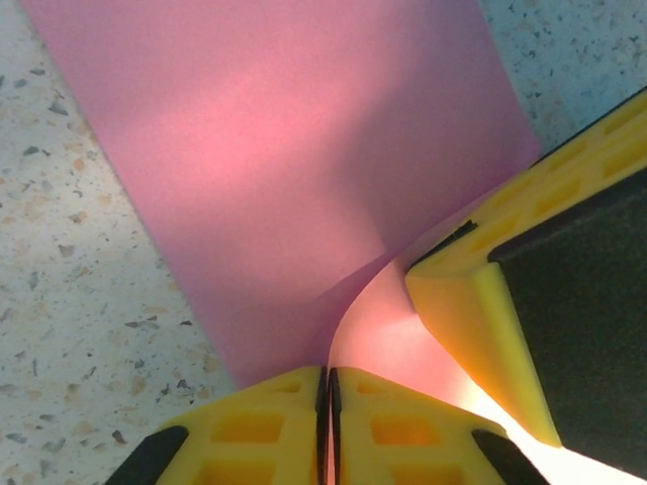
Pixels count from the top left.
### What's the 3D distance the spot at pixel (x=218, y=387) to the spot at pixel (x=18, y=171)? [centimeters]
Close to 6.3 centimetres.

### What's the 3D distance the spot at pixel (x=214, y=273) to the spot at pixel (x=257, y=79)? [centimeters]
Close to 4.5 centimetres.

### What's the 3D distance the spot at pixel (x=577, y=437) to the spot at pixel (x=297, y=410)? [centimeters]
Close to 4.5 centimetres.

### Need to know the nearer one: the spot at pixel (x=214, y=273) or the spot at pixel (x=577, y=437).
That's the spot at pixel (x=577, y=437).

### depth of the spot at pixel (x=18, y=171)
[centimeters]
Close to 8.1 centimetres.

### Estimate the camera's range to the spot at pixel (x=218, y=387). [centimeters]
Looks like 9.1 centimetres.

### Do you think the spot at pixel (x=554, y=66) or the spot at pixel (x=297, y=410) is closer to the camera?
The spot at pixel (x=297, y=410) sits closer.

